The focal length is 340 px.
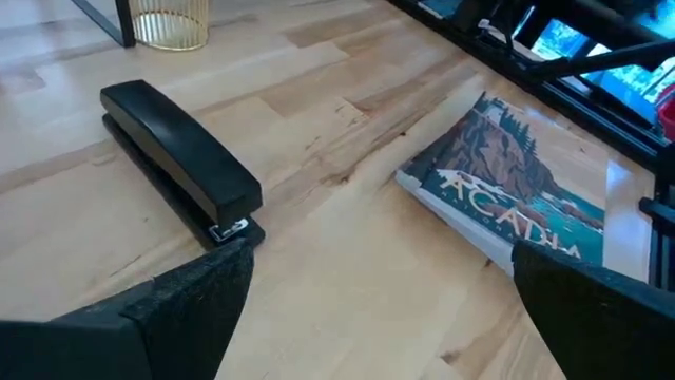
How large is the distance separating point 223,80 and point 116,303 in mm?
314

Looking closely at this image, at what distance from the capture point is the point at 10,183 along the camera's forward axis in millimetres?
217

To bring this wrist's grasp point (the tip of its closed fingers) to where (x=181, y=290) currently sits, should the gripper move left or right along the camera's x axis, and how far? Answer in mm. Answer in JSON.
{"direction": "left", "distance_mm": 43}

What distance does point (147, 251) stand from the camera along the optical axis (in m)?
0.216

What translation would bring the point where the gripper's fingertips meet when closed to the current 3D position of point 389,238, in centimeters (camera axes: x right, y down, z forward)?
(3.0, 1.7, 17.0)

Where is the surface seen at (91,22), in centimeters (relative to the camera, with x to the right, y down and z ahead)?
(-24.8, -17.0, 33.5)

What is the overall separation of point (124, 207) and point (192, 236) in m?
0.050

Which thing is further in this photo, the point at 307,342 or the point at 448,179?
the point at 448,179

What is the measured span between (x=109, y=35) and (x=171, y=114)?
7.23 inches

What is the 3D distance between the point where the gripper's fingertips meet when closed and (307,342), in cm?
12.9

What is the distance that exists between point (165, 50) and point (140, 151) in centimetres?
14.9

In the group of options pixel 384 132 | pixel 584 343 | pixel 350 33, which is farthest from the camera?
pixel 350 33

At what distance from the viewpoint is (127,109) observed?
0.747 feet

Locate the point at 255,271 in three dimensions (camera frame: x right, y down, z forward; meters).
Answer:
(-0.057, 0.053, 0.229)

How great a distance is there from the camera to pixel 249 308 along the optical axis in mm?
213

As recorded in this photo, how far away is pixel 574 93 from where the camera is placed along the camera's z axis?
0.534 meters

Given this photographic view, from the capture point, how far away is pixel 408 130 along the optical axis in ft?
1.241

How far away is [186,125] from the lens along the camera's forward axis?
225mm

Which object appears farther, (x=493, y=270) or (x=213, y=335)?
(x=493, y=270)

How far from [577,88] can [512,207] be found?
0.391m

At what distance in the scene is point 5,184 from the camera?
216 millimetres

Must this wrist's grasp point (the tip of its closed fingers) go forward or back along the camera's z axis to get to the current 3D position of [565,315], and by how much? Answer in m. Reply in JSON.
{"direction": "back", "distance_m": 0.034}

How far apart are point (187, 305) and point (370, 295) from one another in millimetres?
185

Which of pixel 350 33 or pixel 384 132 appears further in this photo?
pixel 350 33

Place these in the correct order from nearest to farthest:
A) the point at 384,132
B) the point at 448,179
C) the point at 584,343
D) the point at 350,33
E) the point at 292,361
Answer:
1. the point at 584,343
2. the point at 292,361
3. the point at 448,179
4. the point at 384,132
5. the point at 350,33

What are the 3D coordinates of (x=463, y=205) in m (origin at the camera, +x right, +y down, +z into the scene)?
(0.099, 0.010, 0.274)

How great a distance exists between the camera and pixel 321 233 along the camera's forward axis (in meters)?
0.263
